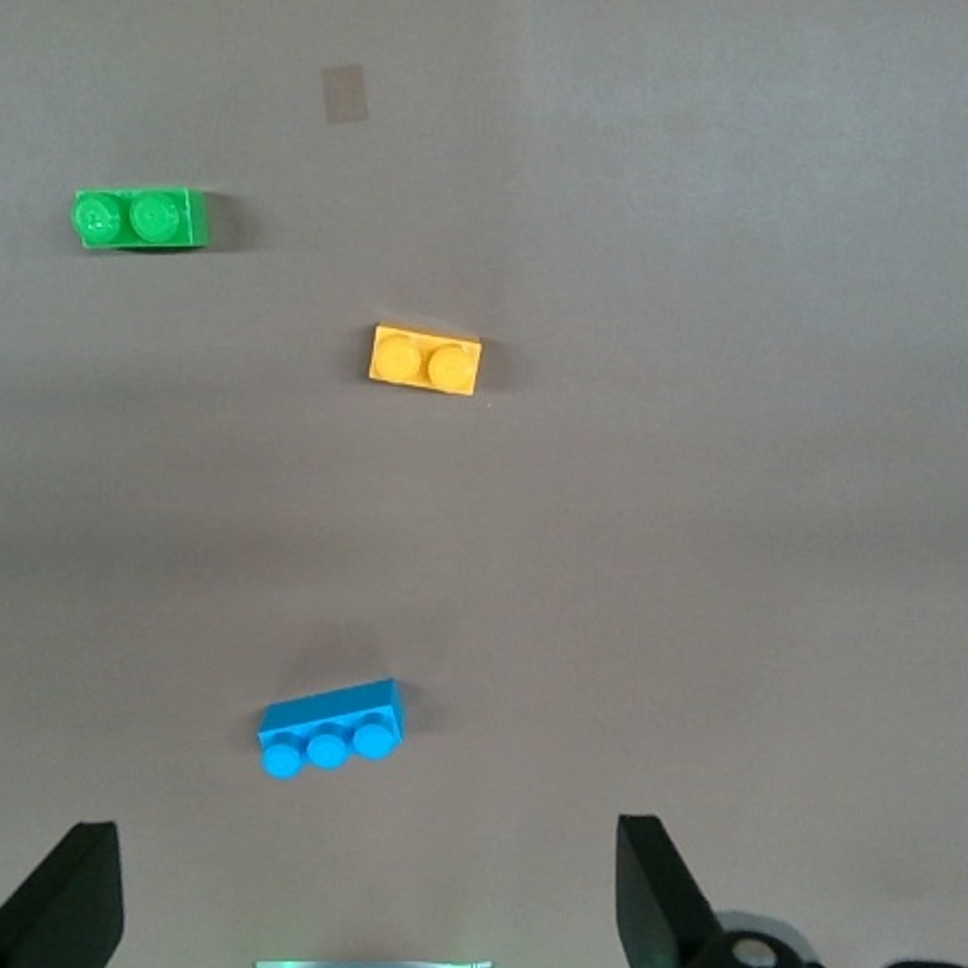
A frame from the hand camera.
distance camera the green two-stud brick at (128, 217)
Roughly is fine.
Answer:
18 inches.
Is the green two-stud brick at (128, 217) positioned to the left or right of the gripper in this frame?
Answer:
Left.
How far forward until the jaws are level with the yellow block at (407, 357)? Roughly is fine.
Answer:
13 inches.
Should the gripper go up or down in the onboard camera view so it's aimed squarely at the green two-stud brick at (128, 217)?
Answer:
Up.
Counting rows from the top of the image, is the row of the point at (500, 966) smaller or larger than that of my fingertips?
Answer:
Larger.
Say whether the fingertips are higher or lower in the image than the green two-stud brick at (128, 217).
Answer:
Lower.
